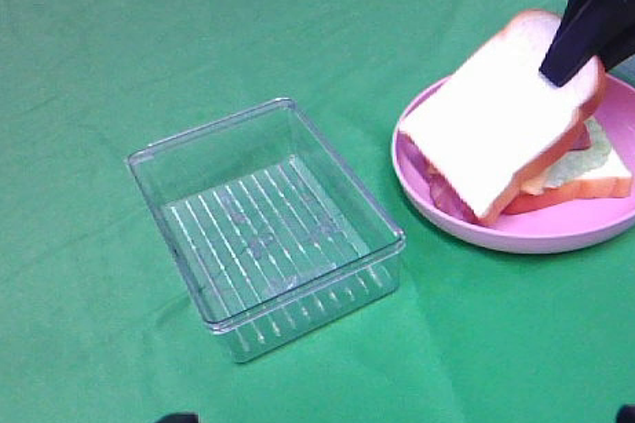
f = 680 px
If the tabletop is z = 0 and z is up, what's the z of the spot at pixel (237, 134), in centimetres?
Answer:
3.5 cm.
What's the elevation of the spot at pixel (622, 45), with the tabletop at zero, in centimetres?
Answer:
11.0 cm.
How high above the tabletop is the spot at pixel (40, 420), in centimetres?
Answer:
0.0 cm.
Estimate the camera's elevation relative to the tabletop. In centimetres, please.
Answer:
35.6 cm.
